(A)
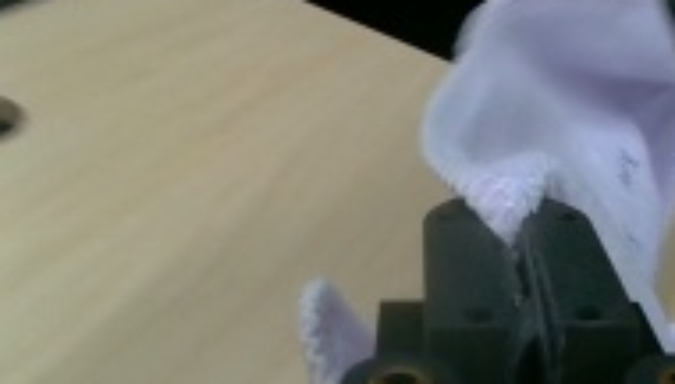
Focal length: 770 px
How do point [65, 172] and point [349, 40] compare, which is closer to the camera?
point [65, 172]

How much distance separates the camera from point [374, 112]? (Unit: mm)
486

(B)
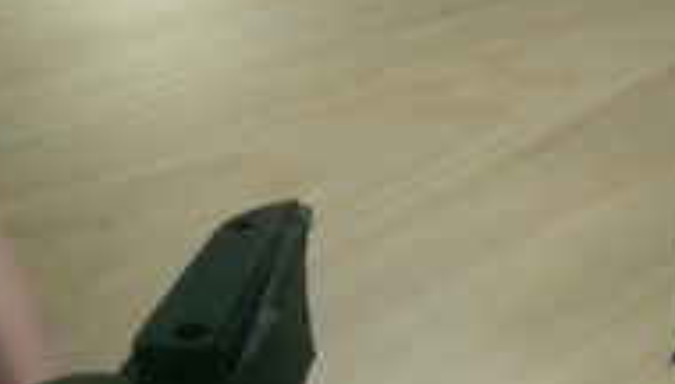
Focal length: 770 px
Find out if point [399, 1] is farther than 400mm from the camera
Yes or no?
No

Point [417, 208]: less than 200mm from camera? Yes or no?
No

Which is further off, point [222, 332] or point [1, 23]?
point [1, 23]

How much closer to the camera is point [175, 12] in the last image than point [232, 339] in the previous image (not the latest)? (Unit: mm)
50

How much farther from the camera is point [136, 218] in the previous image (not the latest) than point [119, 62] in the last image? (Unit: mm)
120

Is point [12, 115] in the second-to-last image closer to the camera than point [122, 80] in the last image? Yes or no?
No

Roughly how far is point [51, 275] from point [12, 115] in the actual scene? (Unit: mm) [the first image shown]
129

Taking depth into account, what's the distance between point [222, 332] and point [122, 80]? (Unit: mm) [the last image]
209

